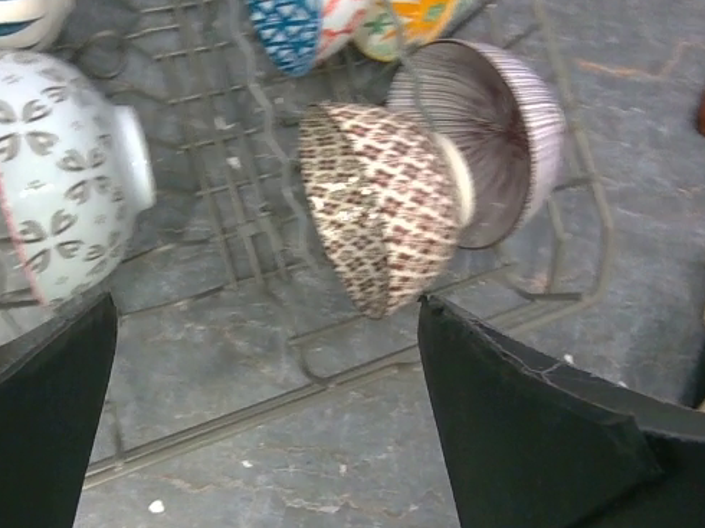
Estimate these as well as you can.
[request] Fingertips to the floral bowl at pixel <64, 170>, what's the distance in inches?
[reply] 4.1 inches
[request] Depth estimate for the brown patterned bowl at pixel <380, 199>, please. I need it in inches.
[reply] 9.2 inches
